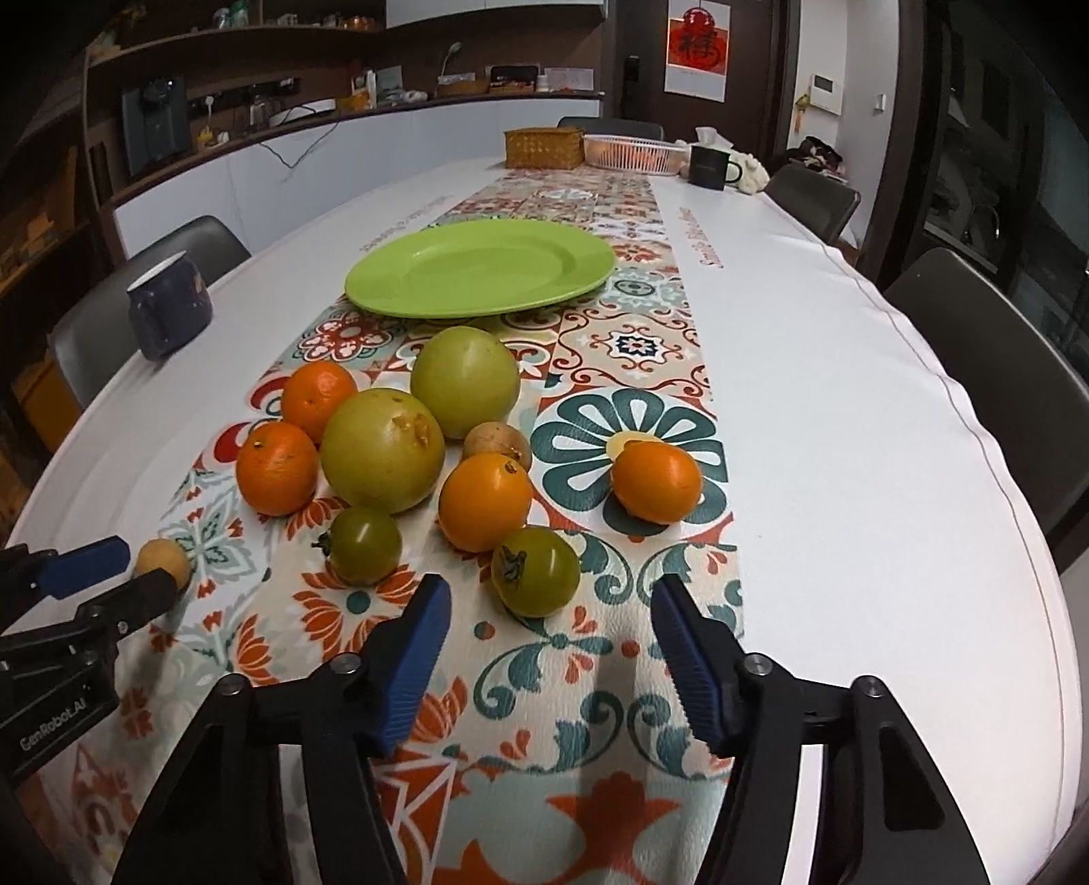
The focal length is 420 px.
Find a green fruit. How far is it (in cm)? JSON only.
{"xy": [535, 566], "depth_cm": 12.4}
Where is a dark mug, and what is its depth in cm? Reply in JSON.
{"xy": [708, 164], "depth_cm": 66.6}
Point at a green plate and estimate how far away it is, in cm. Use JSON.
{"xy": [493, 265], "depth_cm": 32.2}
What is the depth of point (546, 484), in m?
0.176
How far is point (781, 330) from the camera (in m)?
0.277
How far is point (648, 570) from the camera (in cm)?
14.9
